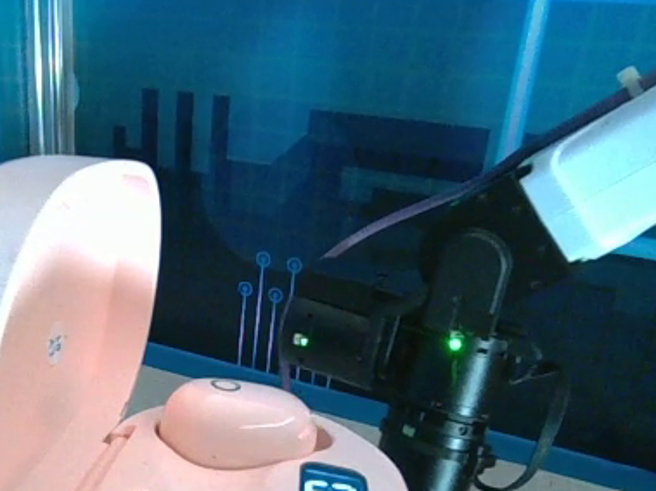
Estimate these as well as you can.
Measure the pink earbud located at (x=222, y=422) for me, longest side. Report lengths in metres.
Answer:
0.020
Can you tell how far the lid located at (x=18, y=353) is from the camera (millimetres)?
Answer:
71
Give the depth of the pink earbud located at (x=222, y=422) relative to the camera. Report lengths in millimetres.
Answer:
84
